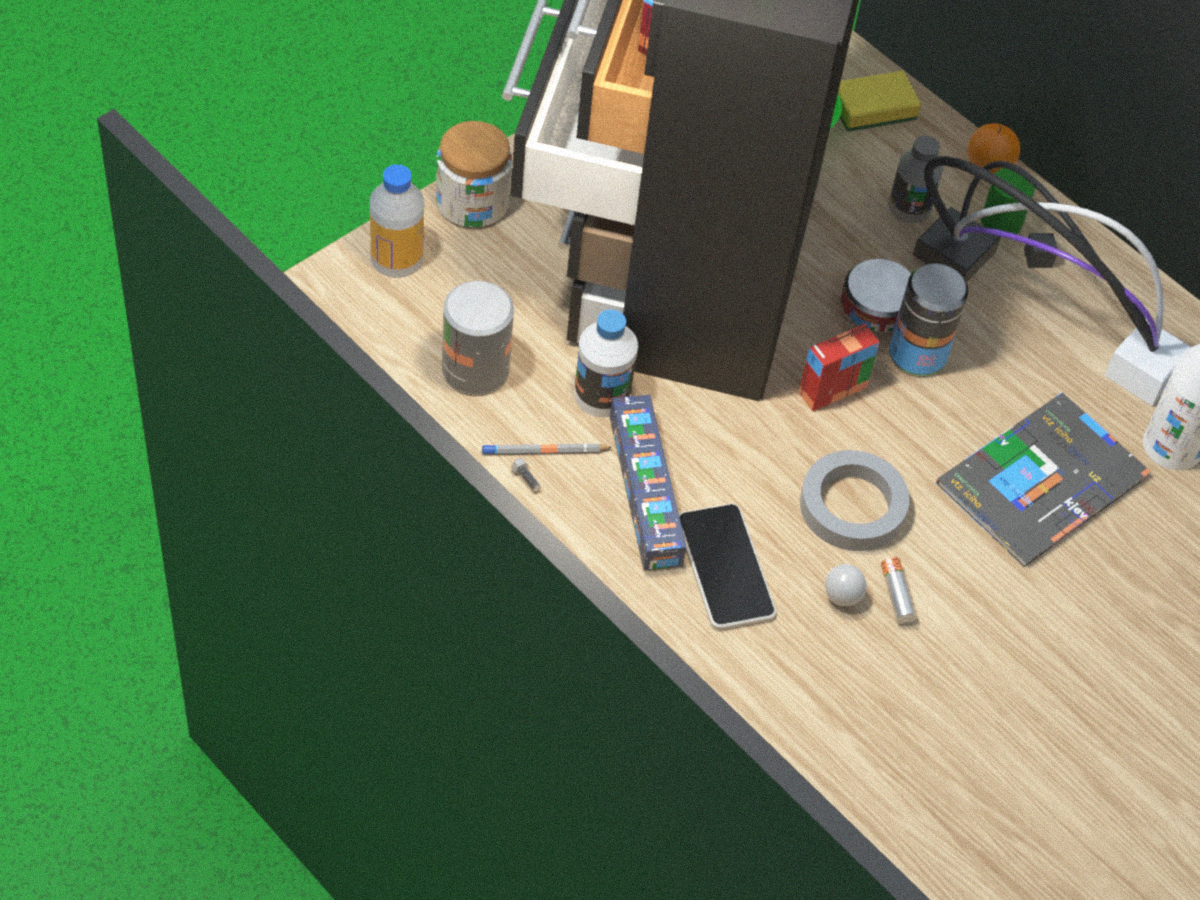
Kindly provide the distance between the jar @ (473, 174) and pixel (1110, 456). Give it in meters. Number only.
0.76
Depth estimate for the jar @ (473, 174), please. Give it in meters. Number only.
2.52
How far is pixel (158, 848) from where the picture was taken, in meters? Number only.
3.04
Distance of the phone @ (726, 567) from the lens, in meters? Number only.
2.34
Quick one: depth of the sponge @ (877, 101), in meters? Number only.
2.72
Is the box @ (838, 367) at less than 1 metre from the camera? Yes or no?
no
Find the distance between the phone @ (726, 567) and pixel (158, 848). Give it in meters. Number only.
1.09
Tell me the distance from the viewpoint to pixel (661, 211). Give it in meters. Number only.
2.27
